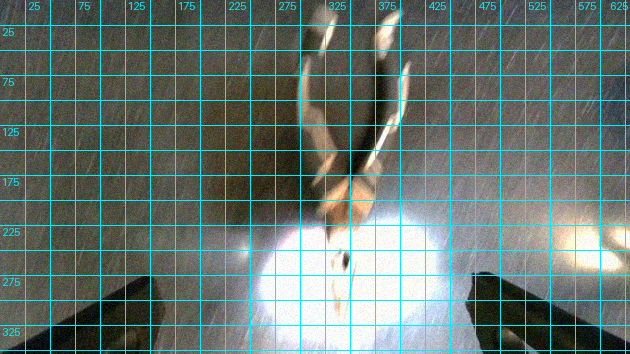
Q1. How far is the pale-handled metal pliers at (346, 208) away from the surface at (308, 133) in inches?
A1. 1.7 inches

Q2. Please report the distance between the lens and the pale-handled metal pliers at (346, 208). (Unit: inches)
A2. 6.6 inches

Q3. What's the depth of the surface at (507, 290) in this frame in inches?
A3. 3.1 inches

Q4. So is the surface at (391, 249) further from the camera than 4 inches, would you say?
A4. yes

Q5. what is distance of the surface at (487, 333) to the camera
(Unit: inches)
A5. 3.3 inches

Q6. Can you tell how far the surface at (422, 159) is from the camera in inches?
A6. 7.0 inches

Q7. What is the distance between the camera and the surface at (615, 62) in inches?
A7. 7.0 inches

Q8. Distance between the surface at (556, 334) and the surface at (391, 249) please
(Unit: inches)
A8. 4.8 inches

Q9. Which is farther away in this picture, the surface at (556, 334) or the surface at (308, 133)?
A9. the surface at (308, 133)

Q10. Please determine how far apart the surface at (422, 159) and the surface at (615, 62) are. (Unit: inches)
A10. 4.8 inches

